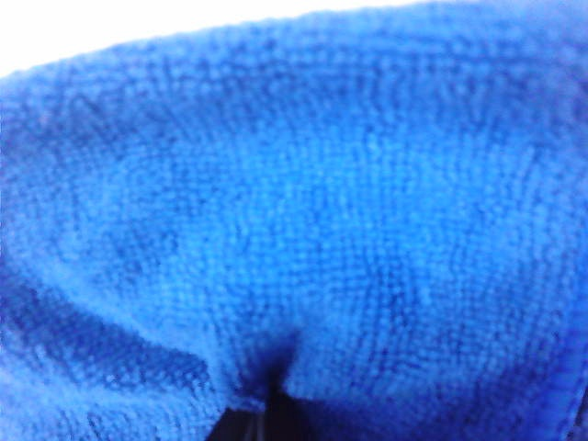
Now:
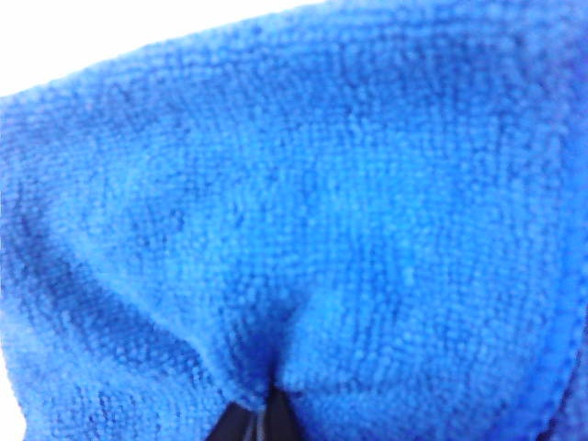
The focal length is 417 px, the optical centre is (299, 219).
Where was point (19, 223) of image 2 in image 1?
out of view
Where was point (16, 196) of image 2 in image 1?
out of view
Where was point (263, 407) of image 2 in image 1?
moved
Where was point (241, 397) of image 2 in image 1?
moved
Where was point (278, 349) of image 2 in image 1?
moved
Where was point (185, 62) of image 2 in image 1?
moved
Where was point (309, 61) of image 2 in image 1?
moved
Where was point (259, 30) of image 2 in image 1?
moved
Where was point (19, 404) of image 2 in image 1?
out of view
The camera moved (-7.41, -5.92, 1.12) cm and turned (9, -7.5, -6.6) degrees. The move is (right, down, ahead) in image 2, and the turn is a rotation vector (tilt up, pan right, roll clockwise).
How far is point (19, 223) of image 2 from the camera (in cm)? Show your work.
In image 1: out of view, so can't triangulate
Depth ≈ 9.3 cm
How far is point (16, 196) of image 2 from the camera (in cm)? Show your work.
In image 1: out of view, so can't triangulate
Depth ≈ 9.2 cm
